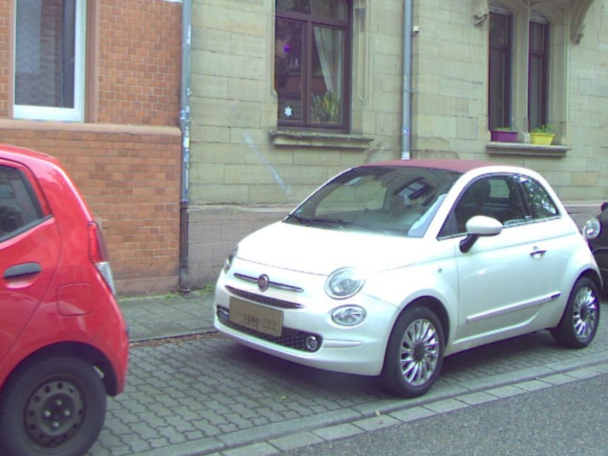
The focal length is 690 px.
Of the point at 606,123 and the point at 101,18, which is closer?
the point at 101,18

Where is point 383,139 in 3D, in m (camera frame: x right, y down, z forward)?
(1.02, -1.14, 9.45)

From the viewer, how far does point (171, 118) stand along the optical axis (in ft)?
23.6

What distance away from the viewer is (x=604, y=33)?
12.4m

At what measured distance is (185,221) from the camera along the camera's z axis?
290 inches

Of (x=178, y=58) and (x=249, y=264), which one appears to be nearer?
(x=249, y=264)

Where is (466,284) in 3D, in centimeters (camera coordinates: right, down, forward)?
(109, 36, 510)

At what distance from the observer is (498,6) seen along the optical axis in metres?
11.1

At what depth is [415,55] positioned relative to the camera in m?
9.45

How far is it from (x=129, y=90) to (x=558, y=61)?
7613mm

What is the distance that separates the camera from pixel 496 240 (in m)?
5.42

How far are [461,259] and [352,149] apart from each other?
4191 millimetres

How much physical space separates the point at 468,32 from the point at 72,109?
5979 mm

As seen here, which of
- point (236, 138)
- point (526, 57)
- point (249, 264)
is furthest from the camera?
point (526, 57)

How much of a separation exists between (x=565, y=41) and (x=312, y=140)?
5388mm

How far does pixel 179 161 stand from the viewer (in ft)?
23.8

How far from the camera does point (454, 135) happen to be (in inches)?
398

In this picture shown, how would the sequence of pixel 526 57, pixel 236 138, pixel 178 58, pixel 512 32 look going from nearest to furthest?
1. pixel 178 58
2. pixel 236 138
3. pixel 512 32
4. pixel 526 57

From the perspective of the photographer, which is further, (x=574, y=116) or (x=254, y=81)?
(x=574, y=116)

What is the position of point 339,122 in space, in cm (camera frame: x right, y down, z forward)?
(44, -135, 929)

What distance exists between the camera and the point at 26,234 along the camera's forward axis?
3.02m

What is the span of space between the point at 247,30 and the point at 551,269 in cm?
401

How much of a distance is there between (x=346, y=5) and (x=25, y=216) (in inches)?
270
